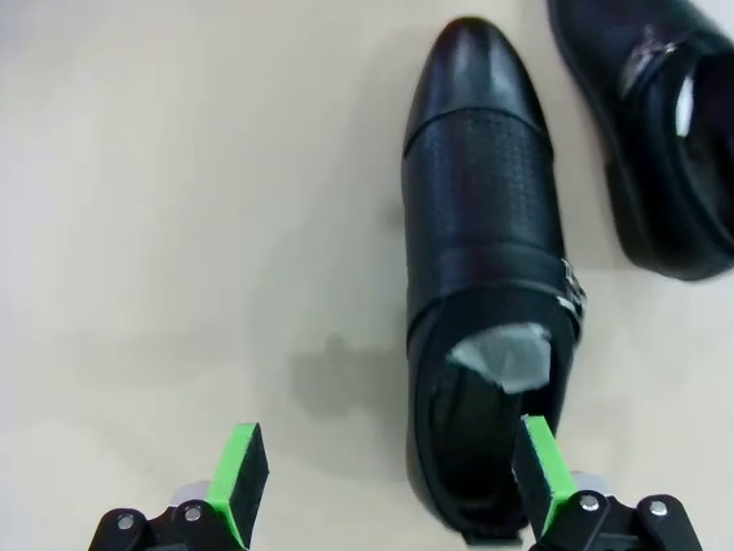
> how much further back is the tan table seen at (164, 171) compared to the spot at (415, 311)
6.4 cm.
> Compared with the spot at (104, 38), is the shoe seen at (481, 236) farther from the camera? Yes or no?
No.
> distance from the spot at (120, 320) to the tan table seen at (164, 171)?
9.7 cm.
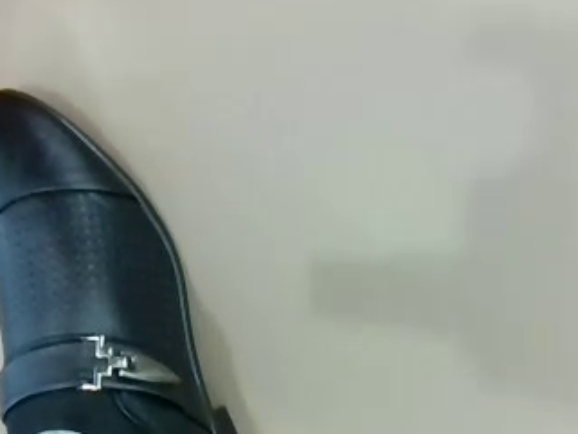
> distance from the spot at (103, 114) to the shoe seen at (90, 321)?
11.5 cm.
